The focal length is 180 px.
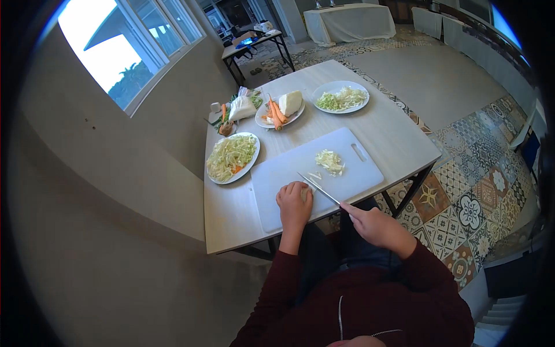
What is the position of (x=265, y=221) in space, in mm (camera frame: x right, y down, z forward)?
(-40, 118, 477)

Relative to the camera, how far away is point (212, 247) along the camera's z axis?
0.49 meters

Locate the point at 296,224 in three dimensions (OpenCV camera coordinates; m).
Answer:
(0.037, 0.109, 0.407)

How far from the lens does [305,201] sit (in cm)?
43.4

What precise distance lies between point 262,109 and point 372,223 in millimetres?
606

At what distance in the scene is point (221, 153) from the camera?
580 mm

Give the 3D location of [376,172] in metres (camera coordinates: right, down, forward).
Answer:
(0.260, -0.016, 0.432)

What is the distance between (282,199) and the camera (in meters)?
0.45

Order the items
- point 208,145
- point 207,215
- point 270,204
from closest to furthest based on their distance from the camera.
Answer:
point 270,204 → point 207,215 → point 208,145

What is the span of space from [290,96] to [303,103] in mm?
72

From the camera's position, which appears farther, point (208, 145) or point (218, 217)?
point (208, 145)

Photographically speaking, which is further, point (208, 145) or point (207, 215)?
point (208, 145)

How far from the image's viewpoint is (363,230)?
0.30 metres

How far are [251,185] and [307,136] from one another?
0.25m

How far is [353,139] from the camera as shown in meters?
0.51

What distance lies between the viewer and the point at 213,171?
0.60m

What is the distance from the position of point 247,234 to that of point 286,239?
125 mm

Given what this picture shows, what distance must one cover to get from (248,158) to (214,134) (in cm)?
31.7

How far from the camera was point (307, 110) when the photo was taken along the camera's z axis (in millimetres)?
655

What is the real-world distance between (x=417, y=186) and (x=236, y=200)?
0.69 metres

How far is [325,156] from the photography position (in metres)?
0.49

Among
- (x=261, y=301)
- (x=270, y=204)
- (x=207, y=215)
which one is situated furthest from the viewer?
(x=207, y=215)

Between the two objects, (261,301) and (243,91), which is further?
(243,91)
